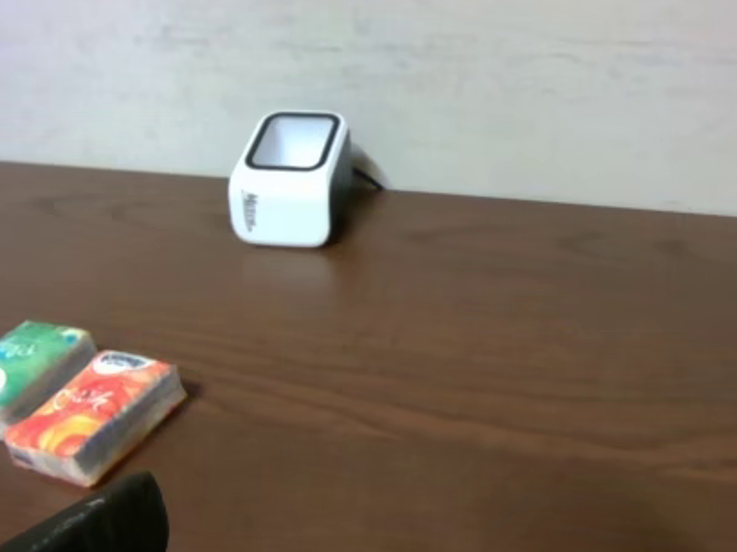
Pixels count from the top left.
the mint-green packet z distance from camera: 31.7 centimeters
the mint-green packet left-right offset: Left: 24.3 centimeters
